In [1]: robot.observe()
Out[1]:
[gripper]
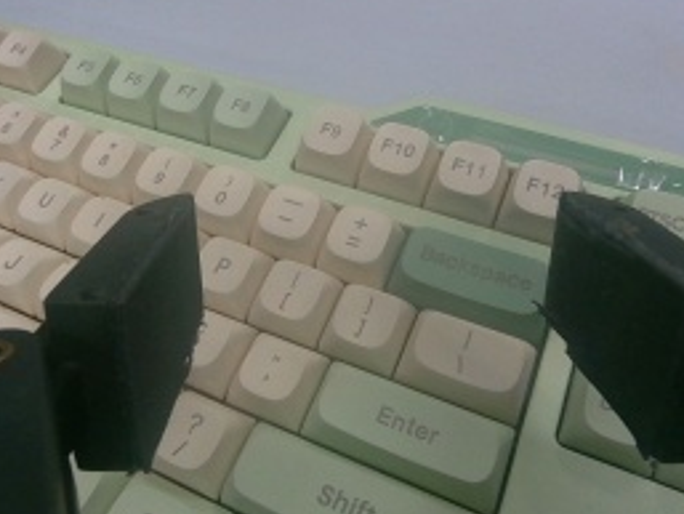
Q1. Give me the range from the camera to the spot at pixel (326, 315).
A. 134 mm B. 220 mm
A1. A

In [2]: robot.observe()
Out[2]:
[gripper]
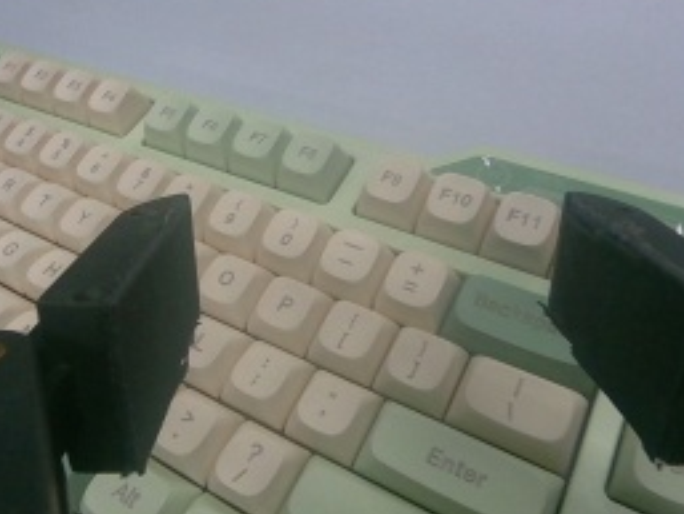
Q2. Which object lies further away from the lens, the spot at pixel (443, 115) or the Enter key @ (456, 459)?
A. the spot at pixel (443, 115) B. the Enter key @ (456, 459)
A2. A

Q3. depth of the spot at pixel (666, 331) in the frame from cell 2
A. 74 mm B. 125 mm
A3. A

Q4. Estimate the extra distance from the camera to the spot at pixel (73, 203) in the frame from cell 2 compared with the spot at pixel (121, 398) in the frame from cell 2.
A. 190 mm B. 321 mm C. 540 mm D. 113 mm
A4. D

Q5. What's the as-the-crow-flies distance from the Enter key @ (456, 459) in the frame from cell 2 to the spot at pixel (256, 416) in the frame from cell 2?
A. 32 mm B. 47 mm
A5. B

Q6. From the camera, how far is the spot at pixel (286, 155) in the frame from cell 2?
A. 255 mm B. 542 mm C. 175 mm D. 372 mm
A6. C

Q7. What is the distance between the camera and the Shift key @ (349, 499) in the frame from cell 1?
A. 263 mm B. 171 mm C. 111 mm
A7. C

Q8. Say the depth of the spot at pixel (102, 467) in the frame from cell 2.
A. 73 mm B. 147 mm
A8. A

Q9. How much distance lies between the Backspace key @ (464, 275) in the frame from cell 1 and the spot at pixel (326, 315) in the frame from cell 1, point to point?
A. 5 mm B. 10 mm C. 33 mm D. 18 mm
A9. C

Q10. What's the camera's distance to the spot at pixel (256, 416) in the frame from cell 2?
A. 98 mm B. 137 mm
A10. B

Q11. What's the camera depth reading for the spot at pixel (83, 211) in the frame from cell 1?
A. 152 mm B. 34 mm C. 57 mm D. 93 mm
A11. A

